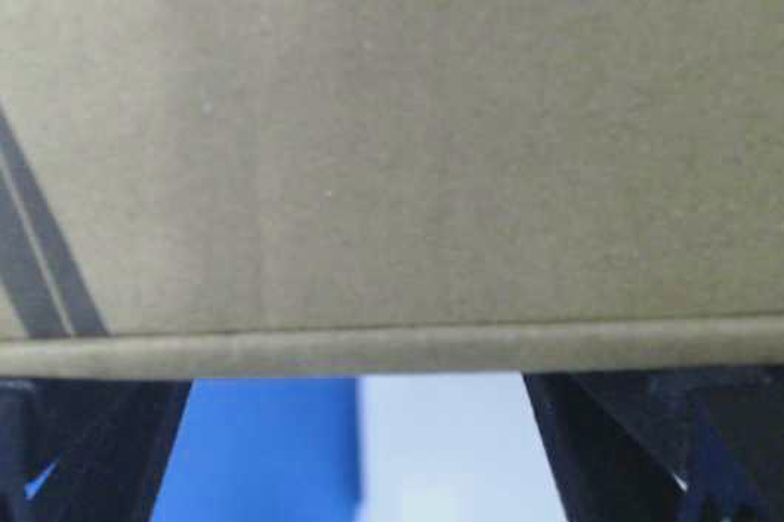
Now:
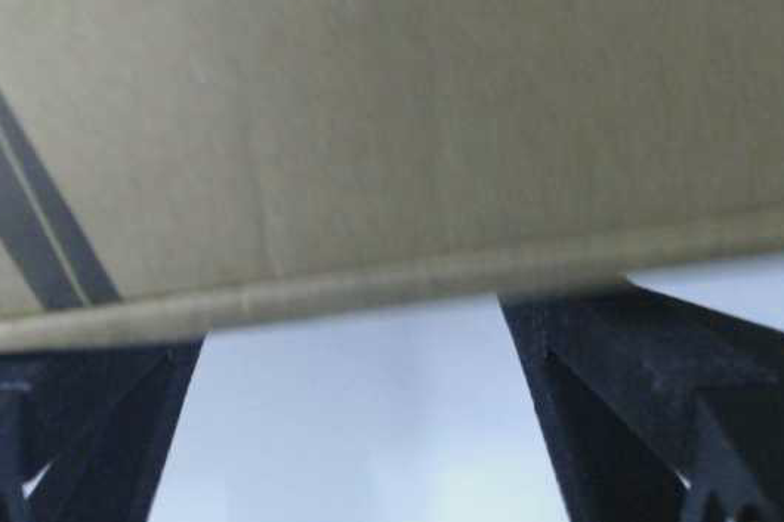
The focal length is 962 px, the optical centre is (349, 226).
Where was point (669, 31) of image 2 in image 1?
out of view
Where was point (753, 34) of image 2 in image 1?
out of view
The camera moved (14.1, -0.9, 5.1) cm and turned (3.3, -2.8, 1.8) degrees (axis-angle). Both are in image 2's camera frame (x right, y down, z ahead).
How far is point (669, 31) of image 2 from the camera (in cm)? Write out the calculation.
In image 1: out of view, so can't triangulate
Estimated depth ≈ 8.1 cm
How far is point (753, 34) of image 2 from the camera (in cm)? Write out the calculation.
In image 1: out of view, so can't triangulate
Estimated depth ≈ 8.1 cm
